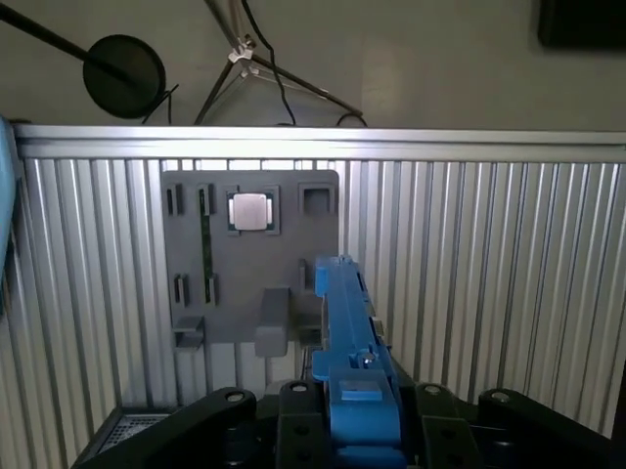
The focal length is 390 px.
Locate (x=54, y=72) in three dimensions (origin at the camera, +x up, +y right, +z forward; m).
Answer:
(0.501, -0.773, 1.145)

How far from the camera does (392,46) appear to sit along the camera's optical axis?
3.910 feet

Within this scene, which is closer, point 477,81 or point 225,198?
point 225,198

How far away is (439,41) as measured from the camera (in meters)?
1.20

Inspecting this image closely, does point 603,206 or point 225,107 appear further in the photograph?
point 225,107

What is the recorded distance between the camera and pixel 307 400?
109 mm

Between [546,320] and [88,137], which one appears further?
[546,320]

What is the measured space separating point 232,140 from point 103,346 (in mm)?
303

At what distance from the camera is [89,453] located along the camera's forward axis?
0.42m

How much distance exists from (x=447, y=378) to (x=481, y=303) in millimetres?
112

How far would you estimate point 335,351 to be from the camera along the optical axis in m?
0.14

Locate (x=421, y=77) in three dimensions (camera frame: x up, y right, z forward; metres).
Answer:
(0.511, 0.341, 1.212)

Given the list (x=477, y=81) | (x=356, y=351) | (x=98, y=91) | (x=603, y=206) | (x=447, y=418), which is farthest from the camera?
(x=477, y=81)

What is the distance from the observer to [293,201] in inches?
17.87

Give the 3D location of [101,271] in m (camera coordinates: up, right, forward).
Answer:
(-0.038, -0.255, 0.465)

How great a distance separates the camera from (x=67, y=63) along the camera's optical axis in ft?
3.75

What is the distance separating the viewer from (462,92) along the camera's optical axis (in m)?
1.23

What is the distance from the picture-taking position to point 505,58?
1.22 meters

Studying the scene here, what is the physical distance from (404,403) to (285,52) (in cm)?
122.9

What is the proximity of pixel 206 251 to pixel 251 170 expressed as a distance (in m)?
0.11

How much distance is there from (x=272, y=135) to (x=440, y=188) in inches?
8.44

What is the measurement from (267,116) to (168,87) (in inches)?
12.20

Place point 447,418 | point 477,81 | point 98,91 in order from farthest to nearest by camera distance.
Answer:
point 477,81 > point 98,91 > point 447,418
